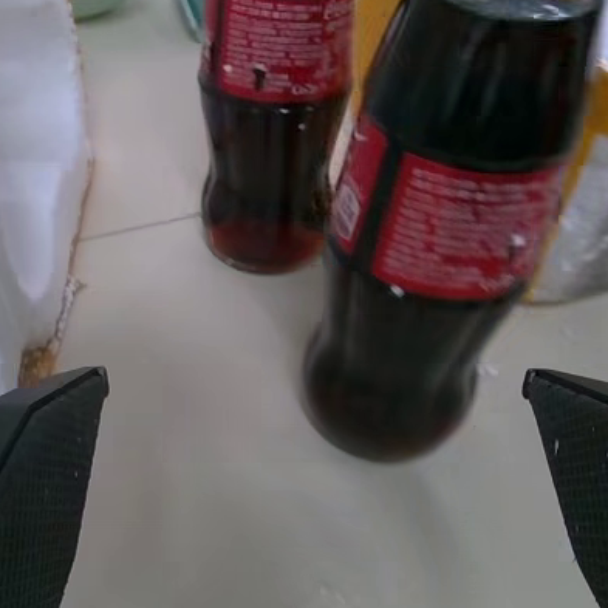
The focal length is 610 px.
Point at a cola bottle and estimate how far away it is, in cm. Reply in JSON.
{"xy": [469, 121], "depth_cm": 12.6}
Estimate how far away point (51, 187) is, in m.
0.263
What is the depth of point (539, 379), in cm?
9.9
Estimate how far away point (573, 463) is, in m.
0.089
